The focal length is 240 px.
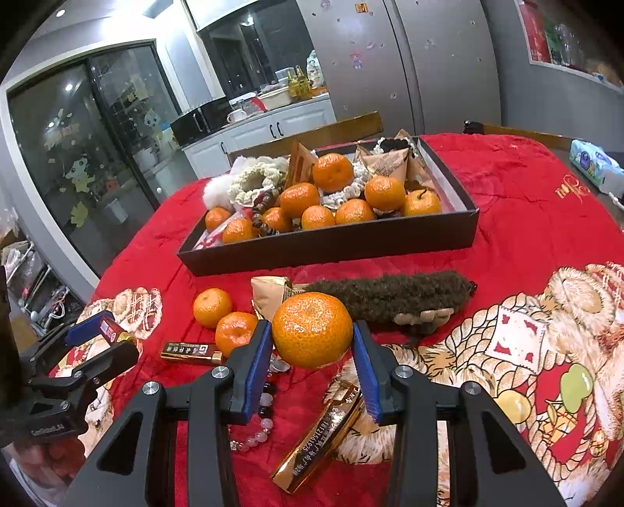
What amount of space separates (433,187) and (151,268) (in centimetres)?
41.4

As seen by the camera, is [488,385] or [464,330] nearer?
[488,385]

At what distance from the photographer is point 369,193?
0.665 feet

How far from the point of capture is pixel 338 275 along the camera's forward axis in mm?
208

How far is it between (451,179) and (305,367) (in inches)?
9.05

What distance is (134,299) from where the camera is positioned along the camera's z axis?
0.916ft

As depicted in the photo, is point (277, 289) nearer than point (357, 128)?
Yes

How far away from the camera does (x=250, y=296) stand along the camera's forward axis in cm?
22.2

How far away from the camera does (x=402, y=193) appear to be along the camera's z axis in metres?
0.193

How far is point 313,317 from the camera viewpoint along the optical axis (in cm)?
10.4

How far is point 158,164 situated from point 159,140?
0.812 ft

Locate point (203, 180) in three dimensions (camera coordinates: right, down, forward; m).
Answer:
(-0.291, -0.229, 0.577)

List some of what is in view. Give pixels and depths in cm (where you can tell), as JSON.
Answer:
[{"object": "bead bracelet", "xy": [261, 413]}, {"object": "brown furry strip", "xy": [394, 293], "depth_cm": 14.1}, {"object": "tangerine", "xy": [312, 330], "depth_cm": 10.1}, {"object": "dark tray", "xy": [332, 244], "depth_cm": 20.6}, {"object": "gold lighter", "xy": [324, 441], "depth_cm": 10.9}]

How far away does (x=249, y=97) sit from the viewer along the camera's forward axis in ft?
5.098

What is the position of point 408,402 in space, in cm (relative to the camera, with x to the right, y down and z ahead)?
(3.0, 4.2, 6.1)

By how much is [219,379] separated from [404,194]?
0.196 m

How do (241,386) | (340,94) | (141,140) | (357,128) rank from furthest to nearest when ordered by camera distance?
(141,140) → (340,94) → (357,128) → (241,386)

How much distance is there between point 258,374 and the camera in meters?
0.083
